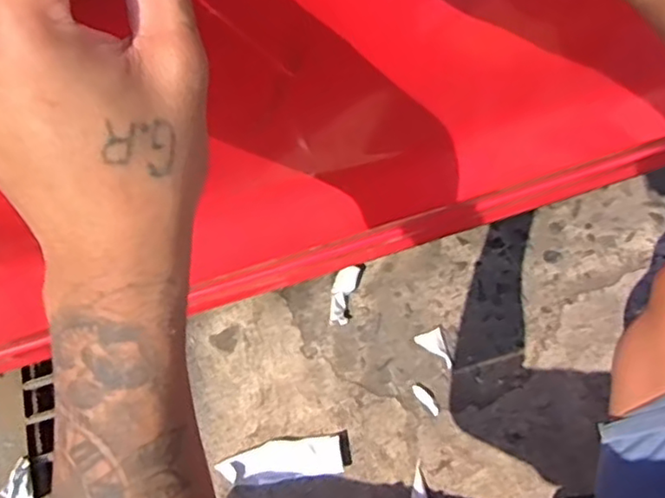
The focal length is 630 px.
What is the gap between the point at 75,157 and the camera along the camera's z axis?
0.581ft

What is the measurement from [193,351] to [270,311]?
0.110 m

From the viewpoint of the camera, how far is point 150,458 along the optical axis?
221 mm

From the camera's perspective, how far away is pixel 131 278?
202 mm

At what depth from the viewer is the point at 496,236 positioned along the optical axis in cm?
86.0

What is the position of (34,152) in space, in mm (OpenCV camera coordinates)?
(-84, -27, 175)

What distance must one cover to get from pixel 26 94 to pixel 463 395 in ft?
2.208

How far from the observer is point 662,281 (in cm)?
56.7

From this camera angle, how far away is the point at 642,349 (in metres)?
0.548

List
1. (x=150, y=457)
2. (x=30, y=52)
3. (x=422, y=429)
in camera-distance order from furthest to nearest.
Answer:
(x=422, y=429)
(x=150, y=457)
(x=30, y=52)

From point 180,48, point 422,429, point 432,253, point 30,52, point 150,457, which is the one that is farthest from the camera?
point 432,253

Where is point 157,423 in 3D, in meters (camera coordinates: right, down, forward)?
(-0.061, 0.061, 0.221)

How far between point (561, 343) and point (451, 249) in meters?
0.180

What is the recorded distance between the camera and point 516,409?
750mm

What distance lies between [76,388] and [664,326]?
19.19 inches

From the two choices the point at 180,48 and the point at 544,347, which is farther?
the point at 544,347

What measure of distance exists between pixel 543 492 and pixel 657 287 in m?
0.285

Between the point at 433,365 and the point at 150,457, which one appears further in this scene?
the point at 433,365

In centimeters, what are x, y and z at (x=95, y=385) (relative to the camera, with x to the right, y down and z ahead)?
(-8.0, 4.6, 21.2)

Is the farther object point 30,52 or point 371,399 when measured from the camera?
point 371,399

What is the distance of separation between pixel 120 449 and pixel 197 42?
0.139m

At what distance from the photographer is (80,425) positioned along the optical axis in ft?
0.711

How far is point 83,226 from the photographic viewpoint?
19.2cm
